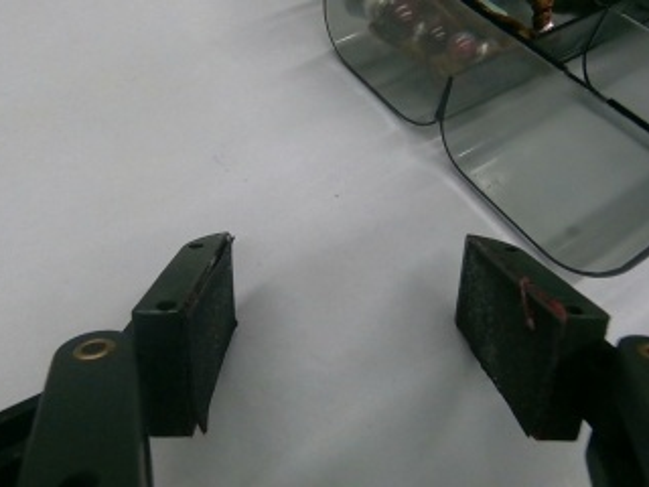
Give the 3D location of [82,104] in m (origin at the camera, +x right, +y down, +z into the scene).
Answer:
(-0.081, -0.046, 0.142)

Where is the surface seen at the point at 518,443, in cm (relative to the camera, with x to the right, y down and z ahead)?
(4.1, 4.2, 9.4)

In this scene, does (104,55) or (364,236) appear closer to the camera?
(364,236)

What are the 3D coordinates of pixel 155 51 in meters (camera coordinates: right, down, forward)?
(-0.062, -0.070, 0.157)

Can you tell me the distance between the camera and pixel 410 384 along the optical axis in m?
0.10

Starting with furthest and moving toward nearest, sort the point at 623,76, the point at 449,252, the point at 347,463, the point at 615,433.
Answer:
the point at 623,76 > the point at 449,252 > the point at 347,463 > the point at 615,433

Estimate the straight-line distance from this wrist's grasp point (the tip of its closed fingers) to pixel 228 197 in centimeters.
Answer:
4.0

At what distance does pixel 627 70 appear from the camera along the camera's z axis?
0.452ft

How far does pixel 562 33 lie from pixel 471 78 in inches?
1.72

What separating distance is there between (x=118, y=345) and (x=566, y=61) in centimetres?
15.4

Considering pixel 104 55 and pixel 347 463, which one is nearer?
pixel 347 463

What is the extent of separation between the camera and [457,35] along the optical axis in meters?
0.11

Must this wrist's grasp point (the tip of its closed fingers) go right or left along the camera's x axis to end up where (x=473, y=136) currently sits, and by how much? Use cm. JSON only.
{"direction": "right", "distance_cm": 3.5}

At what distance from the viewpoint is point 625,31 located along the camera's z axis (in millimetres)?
133

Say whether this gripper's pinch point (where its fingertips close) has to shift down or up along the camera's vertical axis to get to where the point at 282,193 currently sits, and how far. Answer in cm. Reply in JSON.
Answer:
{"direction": "up", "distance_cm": 2.2}

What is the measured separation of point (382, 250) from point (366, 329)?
2.3cm

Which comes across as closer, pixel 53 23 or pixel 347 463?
pixel 347 463

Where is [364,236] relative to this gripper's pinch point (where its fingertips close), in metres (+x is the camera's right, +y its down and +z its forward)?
(0.006, -0.010, 0.006)

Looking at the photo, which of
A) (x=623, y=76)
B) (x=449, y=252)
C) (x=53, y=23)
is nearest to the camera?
(x=449, y=252)

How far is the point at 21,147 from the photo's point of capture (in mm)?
132

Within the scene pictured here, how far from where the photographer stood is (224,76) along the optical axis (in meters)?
0.15

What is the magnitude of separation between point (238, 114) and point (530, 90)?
86 mm

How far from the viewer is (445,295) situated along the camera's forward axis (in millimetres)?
111

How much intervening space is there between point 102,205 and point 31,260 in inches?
0.91

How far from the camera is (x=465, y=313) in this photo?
102mm

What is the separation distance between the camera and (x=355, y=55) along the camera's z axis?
147 mm

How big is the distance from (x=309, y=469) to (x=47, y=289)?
0.256ft
